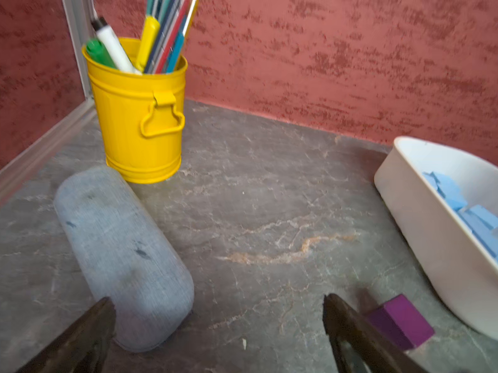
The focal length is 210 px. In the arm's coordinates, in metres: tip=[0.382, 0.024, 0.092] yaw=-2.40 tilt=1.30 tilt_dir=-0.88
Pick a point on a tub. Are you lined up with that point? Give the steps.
Tub: pixel (428, 234)
Where the gripper would land, going straight down: (198, 352)
Error right in the image ~ 0.238 m
Error up in the image ~ 0.097 m
Image right, in the arm's axes = (cos(yaw), sin(yaw)) = (cos(-2.40), sin(-2.40)) = (-0.737, -0.675)
Image up, in the arm's axes = (-sin(yaw), cos(yaw)) = (0.675, -0.737)
Move = error right * image right + error up * image up = 0.238 * (-0.737, -0.675) + 0.097 * (0.675, -0.737) = (-0.110, -0.232) m
New position = tip + move = (0.382, 0.024) + (-0.110, -0.232) = (0.272, -0.208) m
Distance to move = sqrt((-0.110)**2 + (-0.232)**2) = 0.257 m
Lined up (within 0.02 m)? 0.257 >= 0.02, so no
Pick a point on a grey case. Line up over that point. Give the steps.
Grey case: pixel (122, 247)
Where the gripper would land, going straight down: (198, 352)
Error right in the image ~ -0.064 m
Error up in the image ~ 0.052 m
Image right, in the arm's axes = (cos(yaw), sin(yaw)) = (cos(-2.40), sin(-2.40)) = (-0.737, -0.675)
Image up, in the arm's axes = (-sin(yaw), cos(yaw)) = (0.675, -0.737)
Move = error right * image right + error up * image up = -0.064 * (-0.737, -0.675) + 0.052 * (0.675, -0.737) = (0.082, 0.005) m
New position = tip + move = (0.382, 0.024) + (0.082, 0.005) = (0.464, 0.029) m
Distance to move = sqrt(0.082**2 + 0.005**2) = 0.082 m
Already lined up (within 0.02 m)? 0.082 >= 0.02, so no
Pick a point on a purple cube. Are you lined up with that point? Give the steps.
Purple cube: pixel (402, 320)
Where the gripper would land, going straight down: (198, 352)
Error right in the image ~ 0.155 m
Error up in the image ~ 0.018 m
Image right, in the arm's axes = (cos(yaw), sin(yaw)) = (cos(-2.40), sin(-2.40)) = (-0.737, -0.675)
Image up, in the arm's axes = (-sin(yaw), cos(yaw)) = (0.675, -0.737)
Move = error right * image right + error up * image up = 0.155 * (-0.737, -0.675) + 0.018 * (0.675, -0.737) = (-0.102, -0.118) m
New position = tip + move = (0.382, 0.024) + (-0.102, -0.118) = (0.280, -0.094) m
Distance to move = sqrt((-0.102)**2 + (-0.118)**2) = 0.156 m
Lined up (within 0.02 m)? 0.156 >= 0.02, so no
